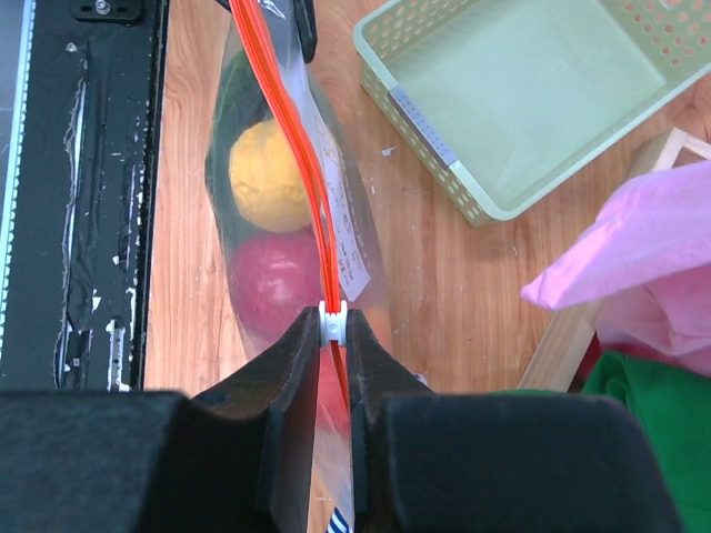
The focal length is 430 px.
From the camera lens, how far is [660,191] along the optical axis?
8.57 inches

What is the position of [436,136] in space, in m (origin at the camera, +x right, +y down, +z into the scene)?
(0.068, -0.104, 0.351)

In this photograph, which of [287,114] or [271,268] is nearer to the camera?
[287,114]

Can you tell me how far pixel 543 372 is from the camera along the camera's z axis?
0.380 m

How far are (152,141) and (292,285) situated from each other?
30.3 cm

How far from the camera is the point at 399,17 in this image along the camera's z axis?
1.254ft

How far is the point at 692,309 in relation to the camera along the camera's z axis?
7.92 inches

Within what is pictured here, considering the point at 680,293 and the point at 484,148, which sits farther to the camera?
the point at 484,148

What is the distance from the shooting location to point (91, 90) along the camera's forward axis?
0.428 m

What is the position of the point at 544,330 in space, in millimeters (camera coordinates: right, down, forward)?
(188, 65, 419)

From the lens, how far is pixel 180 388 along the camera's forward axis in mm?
396

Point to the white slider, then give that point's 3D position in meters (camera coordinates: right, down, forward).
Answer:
[334,318], at (-0.006, 0.018, 0.142)

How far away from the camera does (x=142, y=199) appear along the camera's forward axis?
0.419 metres

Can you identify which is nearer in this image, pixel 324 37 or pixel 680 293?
pixel 680 293

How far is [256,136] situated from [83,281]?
0.972 ft

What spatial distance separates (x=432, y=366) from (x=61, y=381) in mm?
342

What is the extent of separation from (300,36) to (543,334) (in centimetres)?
35.7

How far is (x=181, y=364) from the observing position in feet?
1.310
